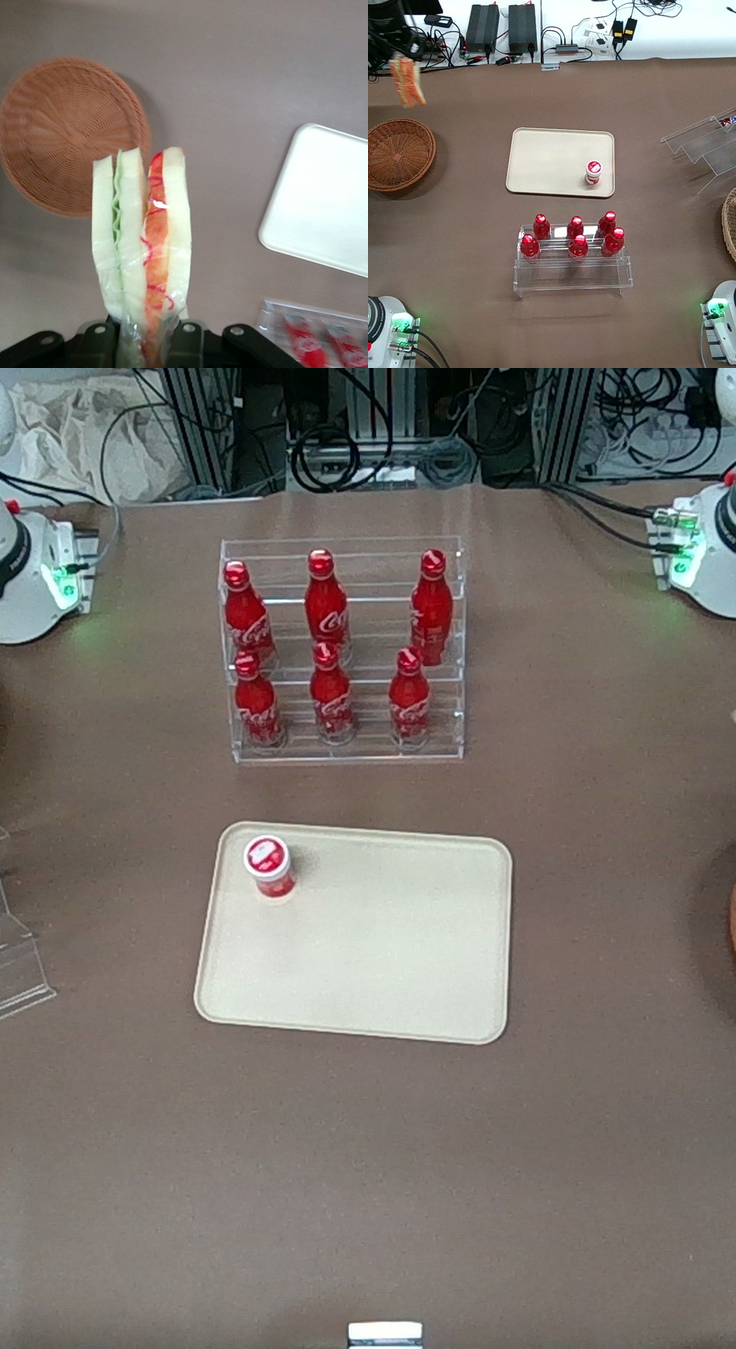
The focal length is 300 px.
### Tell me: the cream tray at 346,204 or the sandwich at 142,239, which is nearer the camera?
The sandwich

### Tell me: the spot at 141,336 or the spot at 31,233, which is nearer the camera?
The spot at 141,336

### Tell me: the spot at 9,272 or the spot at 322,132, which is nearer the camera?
The spot at 322,132

